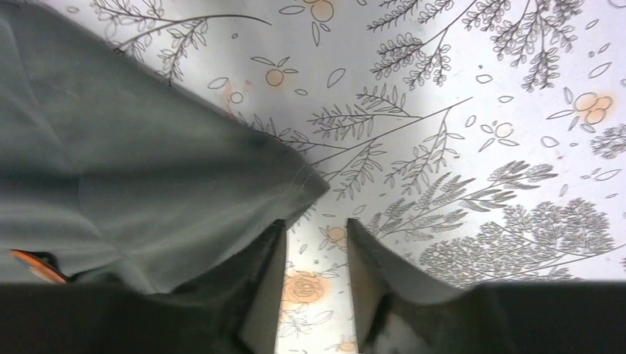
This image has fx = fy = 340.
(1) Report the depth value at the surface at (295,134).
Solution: 17.5 cm
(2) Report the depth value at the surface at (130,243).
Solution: 19.8 cm
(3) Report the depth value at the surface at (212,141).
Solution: 17.7 cm
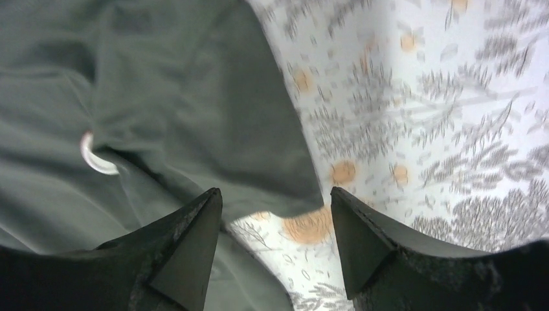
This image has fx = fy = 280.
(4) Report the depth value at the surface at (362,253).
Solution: 9.3 cm
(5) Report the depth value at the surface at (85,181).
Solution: 26.6 cm
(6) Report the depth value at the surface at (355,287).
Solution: 10.3 cm
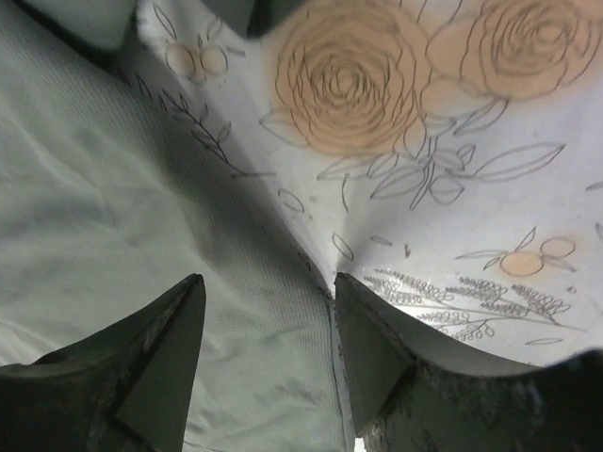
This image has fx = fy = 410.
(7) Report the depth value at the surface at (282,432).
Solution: 23.1 cm
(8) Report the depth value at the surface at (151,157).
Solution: 13.6 cm
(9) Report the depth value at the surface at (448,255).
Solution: 13.5 cm
